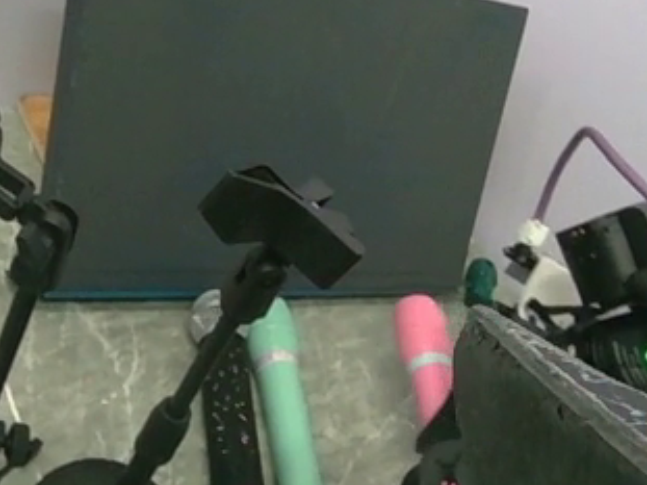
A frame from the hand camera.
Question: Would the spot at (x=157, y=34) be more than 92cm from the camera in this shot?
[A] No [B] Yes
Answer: A

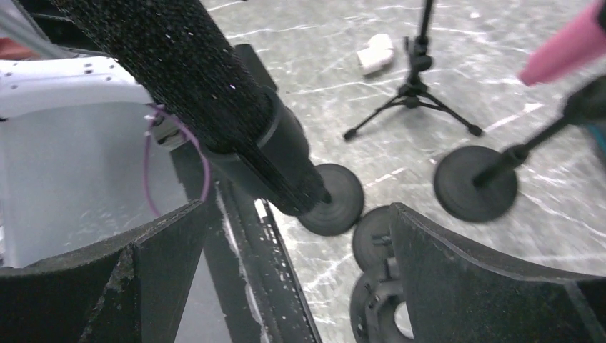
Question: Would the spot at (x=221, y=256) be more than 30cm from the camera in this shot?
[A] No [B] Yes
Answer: B

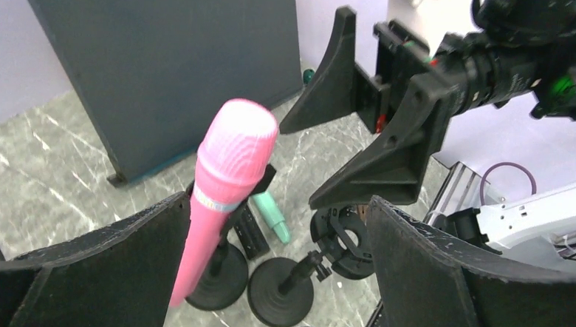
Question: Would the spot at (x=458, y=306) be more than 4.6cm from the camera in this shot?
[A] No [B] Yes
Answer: B

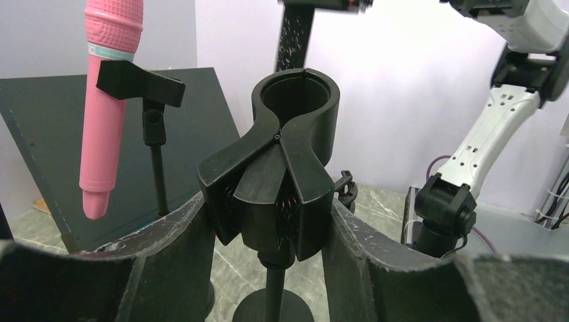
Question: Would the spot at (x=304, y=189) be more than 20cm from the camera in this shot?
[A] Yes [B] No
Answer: B

